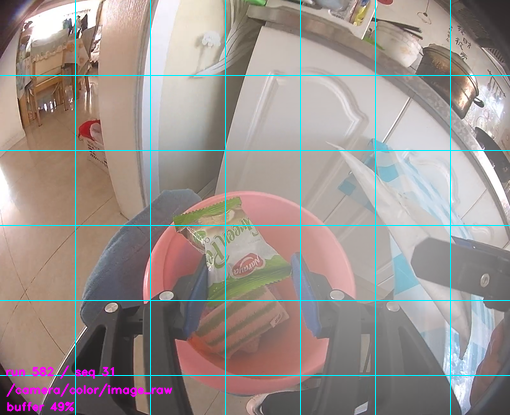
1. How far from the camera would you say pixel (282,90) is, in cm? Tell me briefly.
Roughly 43.0 cm from the viewpoint.
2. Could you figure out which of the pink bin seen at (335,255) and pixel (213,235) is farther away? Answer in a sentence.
That's the pink bin seen at (335,255).
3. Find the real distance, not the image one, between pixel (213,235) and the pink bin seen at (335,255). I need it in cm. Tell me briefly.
Straight line: 17.4 cm.
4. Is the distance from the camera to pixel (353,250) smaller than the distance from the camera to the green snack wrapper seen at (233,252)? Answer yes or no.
No
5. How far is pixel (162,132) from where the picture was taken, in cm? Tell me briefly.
Roughly 42.4 cm from the viewpoint.
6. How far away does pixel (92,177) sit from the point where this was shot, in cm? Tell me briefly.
About 76.9 cm.
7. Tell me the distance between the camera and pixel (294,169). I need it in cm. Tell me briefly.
55.8 cm.
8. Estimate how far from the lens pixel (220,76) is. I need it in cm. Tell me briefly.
Depth: 47.1 cm.
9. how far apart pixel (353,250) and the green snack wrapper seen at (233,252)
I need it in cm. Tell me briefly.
roughly 67.4 cm
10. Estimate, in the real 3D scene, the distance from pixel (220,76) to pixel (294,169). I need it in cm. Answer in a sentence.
I'd say 35.9 cm.
